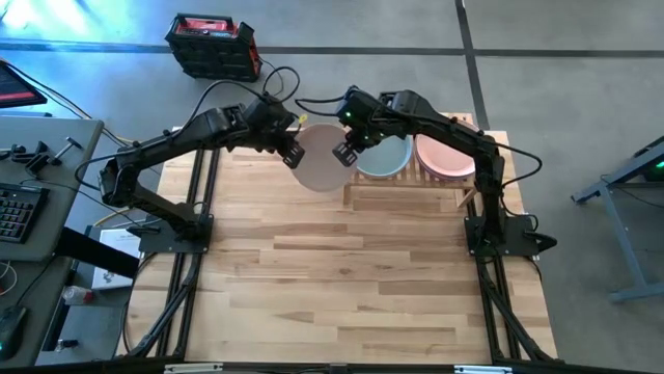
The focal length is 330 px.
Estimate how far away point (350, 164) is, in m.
0.77
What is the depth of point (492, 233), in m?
0.91
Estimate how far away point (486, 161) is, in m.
0.67
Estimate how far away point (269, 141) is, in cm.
77.3
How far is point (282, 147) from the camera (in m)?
0.80
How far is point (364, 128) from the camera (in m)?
0.74
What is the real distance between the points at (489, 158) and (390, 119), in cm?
21.3
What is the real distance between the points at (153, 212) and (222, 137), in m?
0.31
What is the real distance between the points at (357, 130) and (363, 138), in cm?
2.5
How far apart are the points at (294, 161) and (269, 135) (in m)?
0.08
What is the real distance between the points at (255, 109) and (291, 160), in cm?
15.6
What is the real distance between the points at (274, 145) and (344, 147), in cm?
17.2
